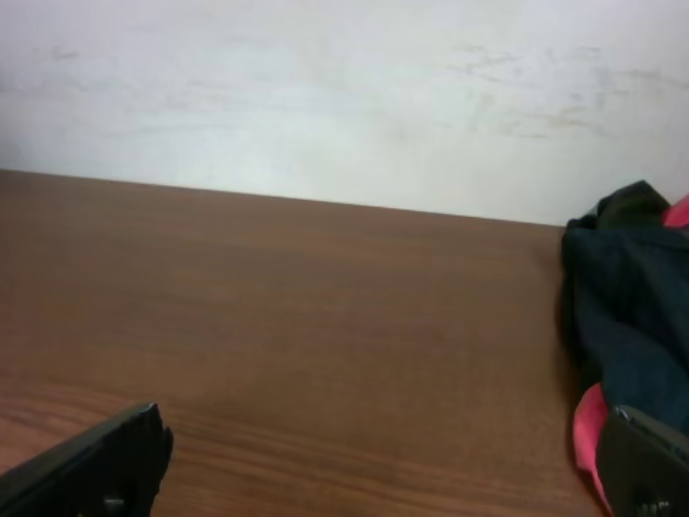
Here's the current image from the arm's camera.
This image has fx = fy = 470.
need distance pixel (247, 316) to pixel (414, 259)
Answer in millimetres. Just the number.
193
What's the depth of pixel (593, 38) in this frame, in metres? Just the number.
0.482
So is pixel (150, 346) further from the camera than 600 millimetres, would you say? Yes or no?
no
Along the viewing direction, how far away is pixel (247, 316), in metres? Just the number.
0.426
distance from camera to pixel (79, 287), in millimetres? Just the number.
469
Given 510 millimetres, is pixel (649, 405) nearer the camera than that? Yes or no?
yes
